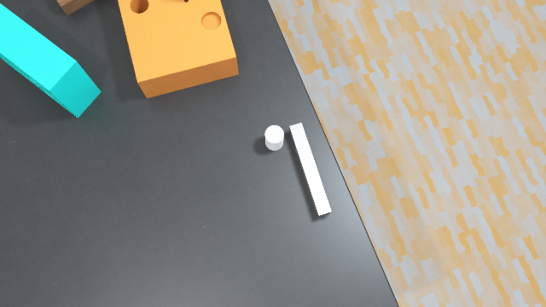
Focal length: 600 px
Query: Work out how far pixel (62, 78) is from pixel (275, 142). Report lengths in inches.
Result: about 10.2 in
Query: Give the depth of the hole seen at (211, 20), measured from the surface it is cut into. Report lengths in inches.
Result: about 0.3 in
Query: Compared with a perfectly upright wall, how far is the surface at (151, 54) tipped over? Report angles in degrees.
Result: about 90 degrees
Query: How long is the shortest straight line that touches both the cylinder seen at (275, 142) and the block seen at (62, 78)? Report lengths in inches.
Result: about 8.9 in
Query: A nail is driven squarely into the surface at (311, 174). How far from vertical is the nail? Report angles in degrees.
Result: about 1 degree
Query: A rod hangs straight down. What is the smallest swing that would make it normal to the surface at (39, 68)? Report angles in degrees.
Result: about 0 degrees
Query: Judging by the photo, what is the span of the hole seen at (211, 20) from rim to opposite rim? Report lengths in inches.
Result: about 1.0 in
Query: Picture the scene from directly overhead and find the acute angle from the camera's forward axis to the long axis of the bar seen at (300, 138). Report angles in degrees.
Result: about 17 degrees
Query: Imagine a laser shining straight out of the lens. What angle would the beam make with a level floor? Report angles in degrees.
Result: about 76 degrees
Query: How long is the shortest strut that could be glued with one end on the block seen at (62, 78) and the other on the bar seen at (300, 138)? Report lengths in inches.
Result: about 9.9 in
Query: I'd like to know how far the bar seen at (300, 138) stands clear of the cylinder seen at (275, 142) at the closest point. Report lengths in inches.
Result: about 0.4 in
